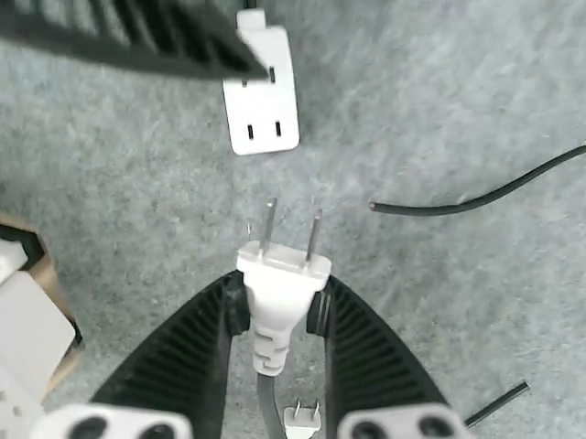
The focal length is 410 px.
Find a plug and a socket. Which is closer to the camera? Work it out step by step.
Plug: at (275, 278), depth ≈ 12.0 cm
Socket: at (262, 113), depth ≈ 19.4 cm
Depths: 12.0 < 19.4
Closer: plug
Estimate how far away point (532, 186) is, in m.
0.245
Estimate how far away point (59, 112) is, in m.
0.190
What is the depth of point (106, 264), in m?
0.222
